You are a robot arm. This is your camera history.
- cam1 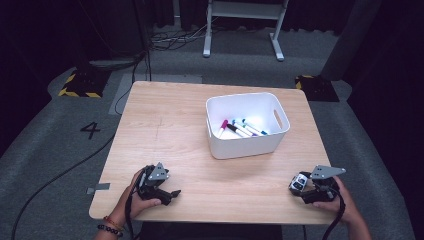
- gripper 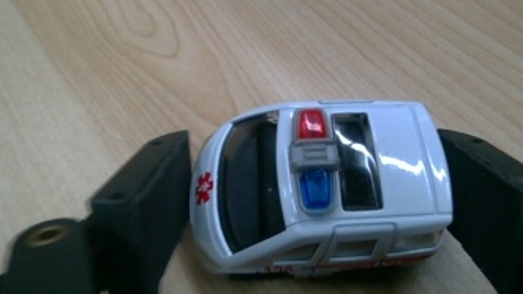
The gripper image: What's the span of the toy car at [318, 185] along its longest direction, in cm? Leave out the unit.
5.8
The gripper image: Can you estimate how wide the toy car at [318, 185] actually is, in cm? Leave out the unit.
3.9
